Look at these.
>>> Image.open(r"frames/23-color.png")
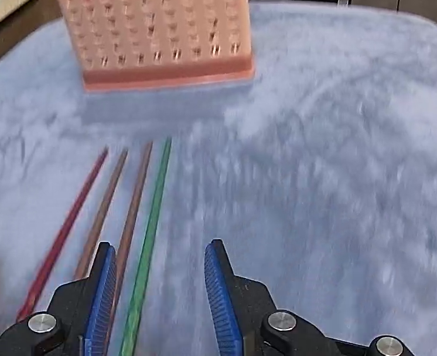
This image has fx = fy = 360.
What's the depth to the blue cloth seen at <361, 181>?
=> about 253 mm
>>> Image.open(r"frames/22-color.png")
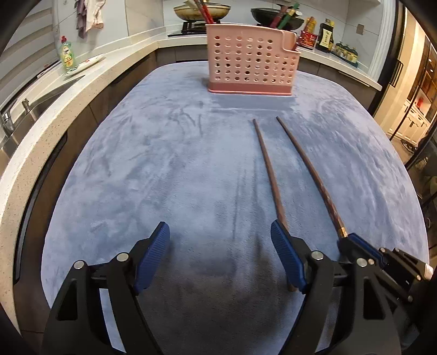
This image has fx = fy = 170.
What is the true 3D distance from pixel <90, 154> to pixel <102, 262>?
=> about 176 mm
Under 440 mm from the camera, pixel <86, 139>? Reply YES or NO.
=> YES
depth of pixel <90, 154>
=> about 213 mm
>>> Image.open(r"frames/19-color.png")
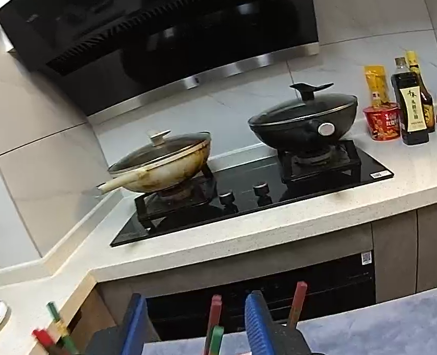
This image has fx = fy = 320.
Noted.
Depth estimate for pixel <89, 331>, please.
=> about 660 mm
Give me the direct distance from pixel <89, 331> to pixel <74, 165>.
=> about 596 mm
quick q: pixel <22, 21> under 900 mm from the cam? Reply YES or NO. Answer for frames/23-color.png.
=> YES
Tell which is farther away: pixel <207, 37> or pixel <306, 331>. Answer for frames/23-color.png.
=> pixel <207, 37>
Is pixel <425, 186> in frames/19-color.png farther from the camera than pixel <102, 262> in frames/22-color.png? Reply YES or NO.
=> YES
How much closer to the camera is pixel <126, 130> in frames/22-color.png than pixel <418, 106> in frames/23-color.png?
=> 67 mm
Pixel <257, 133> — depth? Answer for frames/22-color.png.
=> about 236 mm
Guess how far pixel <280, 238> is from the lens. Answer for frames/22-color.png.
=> about 94 mm
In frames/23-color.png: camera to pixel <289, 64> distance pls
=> about 373 mm
